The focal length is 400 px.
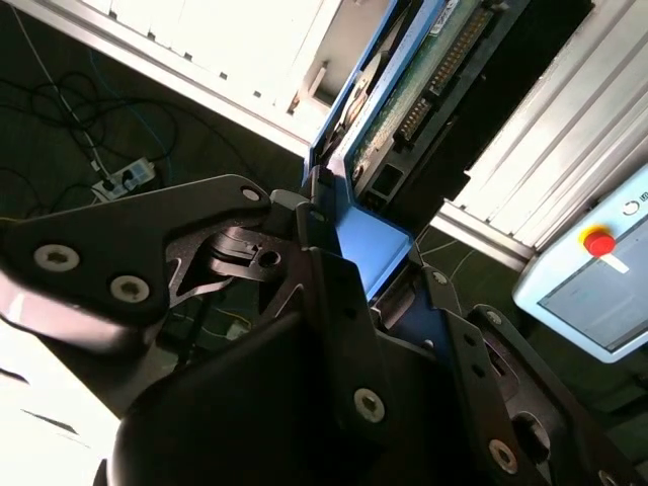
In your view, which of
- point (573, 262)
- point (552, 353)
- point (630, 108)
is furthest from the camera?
point (552, 353)

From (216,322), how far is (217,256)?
64.92 inches

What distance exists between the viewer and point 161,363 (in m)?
0.072

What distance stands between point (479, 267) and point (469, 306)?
195mm

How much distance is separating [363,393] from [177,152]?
1.395 metres

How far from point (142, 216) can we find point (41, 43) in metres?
1.467

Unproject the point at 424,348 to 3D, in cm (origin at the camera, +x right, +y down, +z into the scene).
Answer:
(2.6, 2.7, 10.1)

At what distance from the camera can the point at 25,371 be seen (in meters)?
0.069

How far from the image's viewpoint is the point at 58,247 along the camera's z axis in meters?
0.069

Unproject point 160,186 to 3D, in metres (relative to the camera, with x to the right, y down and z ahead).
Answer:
(-0.566, -0.189, 1.393)

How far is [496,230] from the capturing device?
1.683ft

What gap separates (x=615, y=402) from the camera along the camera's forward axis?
1.908 meters

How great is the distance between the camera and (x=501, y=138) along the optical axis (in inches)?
17.83

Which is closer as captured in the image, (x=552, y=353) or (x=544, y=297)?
(x=544, y=297)

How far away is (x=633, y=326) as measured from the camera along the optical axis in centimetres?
54.1

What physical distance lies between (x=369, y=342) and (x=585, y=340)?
61.5cm

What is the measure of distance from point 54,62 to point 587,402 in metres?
2.582

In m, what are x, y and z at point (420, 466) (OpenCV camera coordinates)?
(0.017, 0.039, 0.068)

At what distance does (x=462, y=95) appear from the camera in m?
0.113

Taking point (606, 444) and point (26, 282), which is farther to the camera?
point (606, 444)

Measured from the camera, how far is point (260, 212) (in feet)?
0.354

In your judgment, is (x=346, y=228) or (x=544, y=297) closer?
(x=346, y=228)

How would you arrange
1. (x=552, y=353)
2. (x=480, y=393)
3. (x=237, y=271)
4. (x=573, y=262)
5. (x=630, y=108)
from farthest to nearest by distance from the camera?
(x=552, y=353), (x=573, y=262), (x=630, y=108), (x=237, y=271), (x=480, y=393)
